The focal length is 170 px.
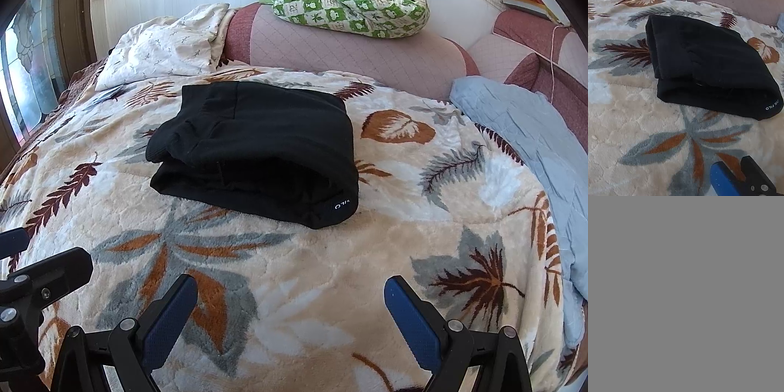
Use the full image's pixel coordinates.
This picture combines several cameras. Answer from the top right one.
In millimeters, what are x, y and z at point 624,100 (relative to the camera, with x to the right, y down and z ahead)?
(-74, 2, 192)

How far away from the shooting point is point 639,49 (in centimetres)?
26.8

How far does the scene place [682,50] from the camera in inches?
8.02

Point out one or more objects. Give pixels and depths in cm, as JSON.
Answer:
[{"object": "leaf-print blanket", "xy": [591, 121], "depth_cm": 16.2}, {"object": "black pants", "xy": [711, 65], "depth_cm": 19.4}]

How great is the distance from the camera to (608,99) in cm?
18.5

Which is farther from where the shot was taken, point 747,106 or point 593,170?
point 747,106

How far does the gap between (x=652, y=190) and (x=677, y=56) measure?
0.147 m

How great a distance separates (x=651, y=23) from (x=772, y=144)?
0.250m

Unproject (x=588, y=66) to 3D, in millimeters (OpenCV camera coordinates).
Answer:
(-140, -49, 213)

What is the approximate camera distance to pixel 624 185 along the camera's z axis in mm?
133

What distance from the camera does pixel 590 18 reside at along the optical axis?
0.296m

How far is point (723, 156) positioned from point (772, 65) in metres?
0.301

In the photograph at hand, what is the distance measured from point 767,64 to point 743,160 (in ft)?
0.983

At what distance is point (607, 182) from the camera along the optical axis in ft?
0.424

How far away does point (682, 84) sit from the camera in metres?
0.203

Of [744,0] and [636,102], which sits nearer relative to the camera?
[636,102]

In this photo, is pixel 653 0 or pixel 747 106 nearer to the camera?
pixel 747 106

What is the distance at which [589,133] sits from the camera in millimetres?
153
